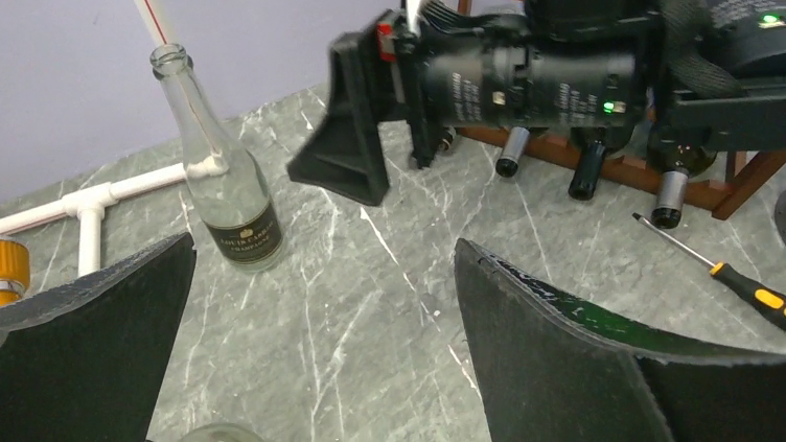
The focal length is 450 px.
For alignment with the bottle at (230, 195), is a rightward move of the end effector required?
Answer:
No
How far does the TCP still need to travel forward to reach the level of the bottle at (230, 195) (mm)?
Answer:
204 millimetres
